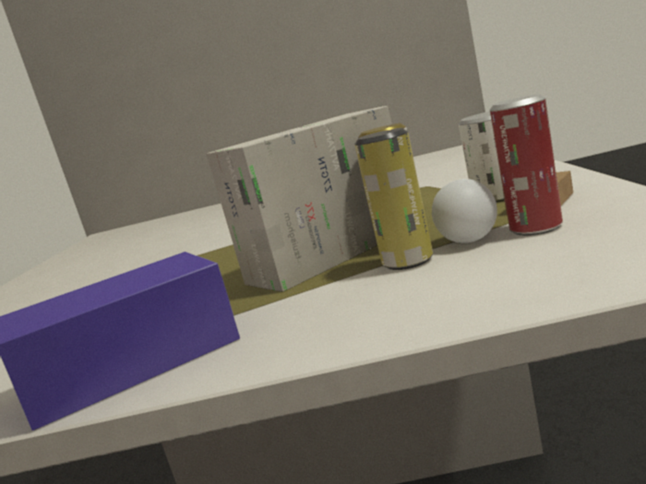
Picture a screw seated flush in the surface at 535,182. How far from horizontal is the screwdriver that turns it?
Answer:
About 0°.
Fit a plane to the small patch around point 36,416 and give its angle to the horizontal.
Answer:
About 90°.
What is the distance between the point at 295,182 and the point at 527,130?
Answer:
About 234mm.
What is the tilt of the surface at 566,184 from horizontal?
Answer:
About 90°.
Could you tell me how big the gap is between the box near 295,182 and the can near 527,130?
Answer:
About 136mm.
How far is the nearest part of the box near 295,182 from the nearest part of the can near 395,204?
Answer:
About 57mm.
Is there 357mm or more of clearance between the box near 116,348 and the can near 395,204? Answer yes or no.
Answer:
No.
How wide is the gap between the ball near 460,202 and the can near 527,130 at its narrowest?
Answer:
About 9mm.
